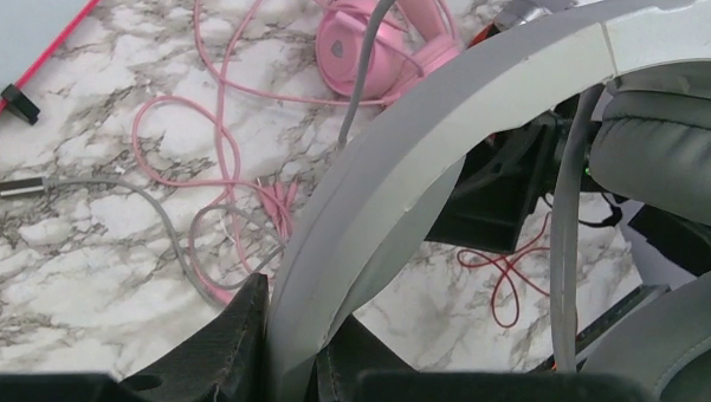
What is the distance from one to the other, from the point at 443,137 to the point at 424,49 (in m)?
0.490

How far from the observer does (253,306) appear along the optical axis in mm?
112

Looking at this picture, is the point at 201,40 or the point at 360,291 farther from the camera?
the point at 201,40

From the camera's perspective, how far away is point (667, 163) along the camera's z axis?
0.123 m

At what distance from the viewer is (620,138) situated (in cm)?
13.2

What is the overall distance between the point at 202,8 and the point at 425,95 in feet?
1.683

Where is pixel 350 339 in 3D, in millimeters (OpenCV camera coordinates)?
(-1, 26, 94)

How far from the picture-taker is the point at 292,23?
59.2 centimetres

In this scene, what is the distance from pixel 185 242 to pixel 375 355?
42.5 centimetres

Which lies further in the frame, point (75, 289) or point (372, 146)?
point (75, 289)

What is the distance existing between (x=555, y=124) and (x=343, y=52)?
0.876 feet

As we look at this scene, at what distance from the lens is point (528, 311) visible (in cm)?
67.6

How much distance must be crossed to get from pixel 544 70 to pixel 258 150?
1.544ft

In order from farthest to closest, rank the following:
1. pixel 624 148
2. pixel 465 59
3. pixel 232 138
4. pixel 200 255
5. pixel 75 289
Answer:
pixel 232 138 > pixel 200 255 > pixel 75 289 > pixel 624 148 > pixel 465 59

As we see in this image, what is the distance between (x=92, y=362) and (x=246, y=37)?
36.3cm

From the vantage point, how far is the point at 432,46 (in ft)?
1.809

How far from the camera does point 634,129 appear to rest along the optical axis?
12.9cm

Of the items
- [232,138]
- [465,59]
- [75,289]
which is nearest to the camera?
[465,59]

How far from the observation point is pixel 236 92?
538mm

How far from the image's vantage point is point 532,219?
2.352 feet

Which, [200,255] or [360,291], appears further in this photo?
[200,255]

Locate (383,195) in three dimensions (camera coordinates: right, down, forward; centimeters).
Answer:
(0.5, -0.1, 8.7)

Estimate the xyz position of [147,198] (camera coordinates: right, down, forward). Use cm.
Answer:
(-19.5, -0.3, 46.6)
